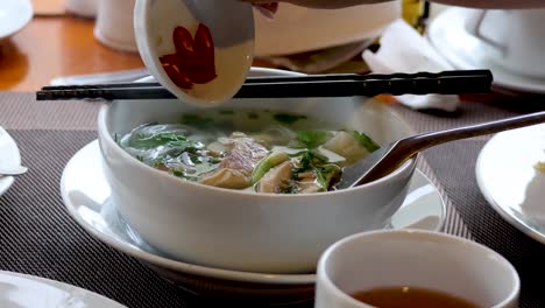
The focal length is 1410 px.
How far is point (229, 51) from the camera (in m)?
0.774
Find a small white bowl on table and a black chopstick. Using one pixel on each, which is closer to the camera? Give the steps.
Small white bowl on table: at (249, 212), depth ~ 67.2 cm
Black chopstick: at (295, 88), depth ~ 77.2 cm
Compare the depths: 67.2 < 77.2
Closer to the camera: small white bowl on table
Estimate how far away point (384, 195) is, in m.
0.699
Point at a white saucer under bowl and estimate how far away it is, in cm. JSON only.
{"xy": [200, 278], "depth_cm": 68.7}
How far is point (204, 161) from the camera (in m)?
0.755
